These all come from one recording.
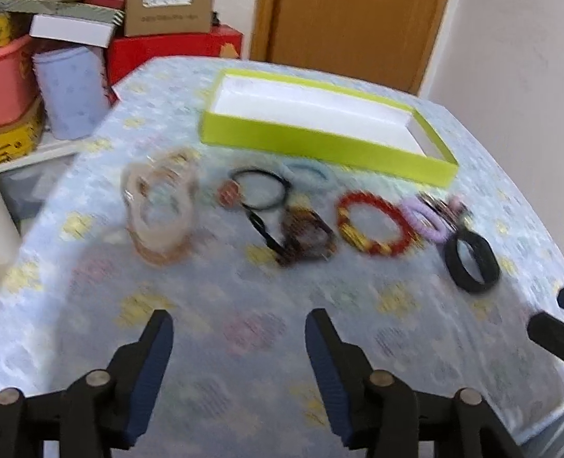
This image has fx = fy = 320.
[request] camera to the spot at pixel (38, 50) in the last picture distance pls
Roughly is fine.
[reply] approx. 54 cm
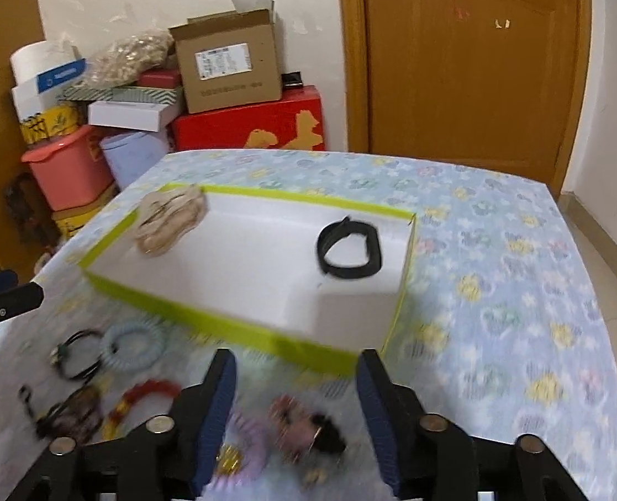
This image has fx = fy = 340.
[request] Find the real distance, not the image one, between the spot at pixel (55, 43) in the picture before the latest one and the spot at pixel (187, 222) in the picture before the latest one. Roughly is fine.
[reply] approx. 78 cm
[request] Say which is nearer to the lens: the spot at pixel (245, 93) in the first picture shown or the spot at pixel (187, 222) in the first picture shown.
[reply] the spot at pixel (187, 222) in the first picture shown
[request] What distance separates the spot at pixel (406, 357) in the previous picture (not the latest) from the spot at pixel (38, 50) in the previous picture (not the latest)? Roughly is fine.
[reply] approx. 95 cm
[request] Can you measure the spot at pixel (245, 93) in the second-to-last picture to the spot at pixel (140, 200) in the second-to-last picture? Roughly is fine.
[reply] approx. 27 cm
